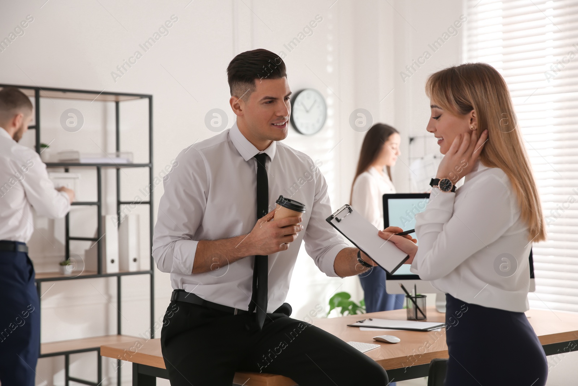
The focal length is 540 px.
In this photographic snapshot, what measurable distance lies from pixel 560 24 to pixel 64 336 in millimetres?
4041

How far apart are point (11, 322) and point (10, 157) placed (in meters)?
0.92

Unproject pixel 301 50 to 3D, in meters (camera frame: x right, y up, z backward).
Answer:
(0.12, 1.28, -4.85)

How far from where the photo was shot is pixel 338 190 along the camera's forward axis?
5.11 m

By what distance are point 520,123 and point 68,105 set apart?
10.4 feet

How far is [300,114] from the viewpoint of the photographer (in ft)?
15.8

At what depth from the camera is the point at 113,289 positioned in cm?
385

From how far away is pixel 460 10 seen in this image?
434cm

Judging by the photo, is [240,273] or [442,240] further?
[240,273]

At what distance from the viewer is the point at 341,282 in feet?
16.5

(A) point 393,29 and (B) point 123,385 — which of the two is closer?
(B) point 123,385

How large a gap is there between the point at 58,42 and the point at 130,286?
177cm

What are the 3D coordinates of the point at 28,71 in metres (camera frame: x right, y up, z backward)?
(-1.69, 0.79, -3.49)

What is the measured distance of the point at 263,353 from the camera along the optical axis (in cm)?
168

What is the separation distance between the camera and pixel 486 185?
1.43 meters

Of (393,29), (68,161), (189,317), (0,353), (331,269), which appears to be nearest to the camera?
(189,317)

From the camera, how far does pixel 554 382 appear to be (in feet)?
12.1

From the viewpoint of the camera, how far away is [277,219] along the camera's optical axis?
165 centimetres

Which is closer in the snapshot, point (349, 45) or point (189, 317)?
point (189, 317)

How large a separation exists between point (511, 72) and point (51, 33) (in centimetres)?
328

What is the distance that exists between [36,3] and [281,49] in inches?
78.1

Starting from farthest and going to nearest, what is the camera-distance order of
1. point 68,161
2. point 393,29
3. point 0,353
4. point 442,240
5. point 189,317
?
point 393,29 → point 68,161 → point 0,353 → point 189,317 → point 442,240

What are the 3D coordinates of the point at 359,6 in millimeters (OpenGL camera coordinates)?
(666, 1755, -5066)
